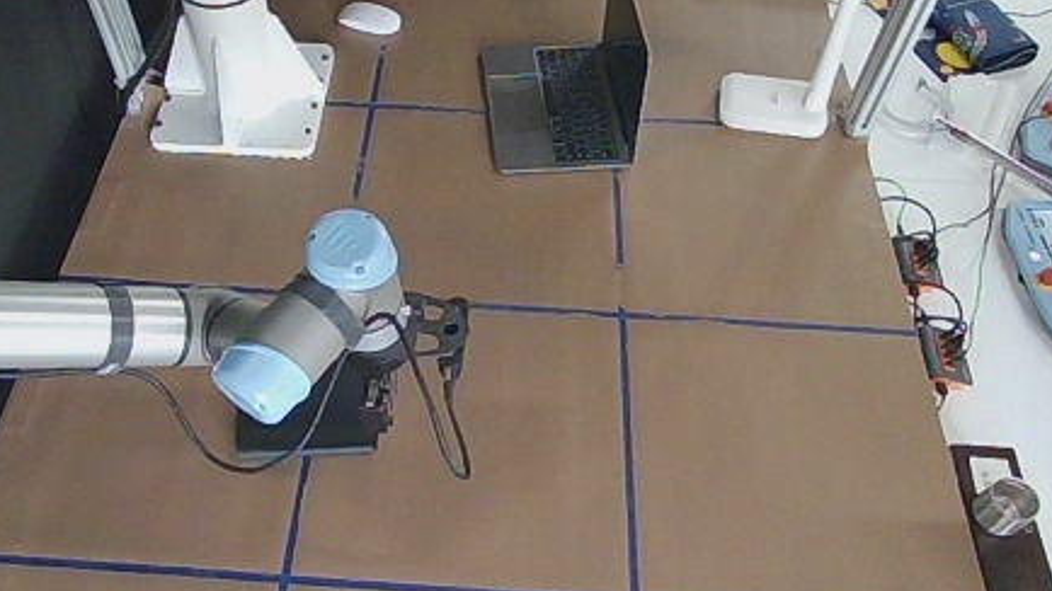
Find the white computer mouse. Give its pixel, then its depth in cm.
(355, 15), 159.0 cm
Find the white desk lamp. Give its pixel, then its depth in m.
(750, 102), 1.452 m
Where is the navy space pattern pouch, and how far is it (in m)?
(968, 30), 1.723 m
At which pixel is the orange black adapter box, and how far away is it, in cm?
(919, 260), 137.9 cm
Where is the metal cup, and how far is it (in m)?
(1002, 507), 1.082 m
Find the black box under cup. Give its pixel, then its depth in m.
(1021, 587), 1.057 m
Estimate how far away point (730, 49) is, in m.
1.568
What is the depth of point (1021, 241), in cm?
141.4
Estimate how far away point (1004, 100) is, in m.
1.622
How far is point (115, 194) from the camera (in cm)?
135.8
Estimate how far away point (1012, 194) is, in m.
1.505
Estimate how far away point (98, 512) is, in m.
1.070
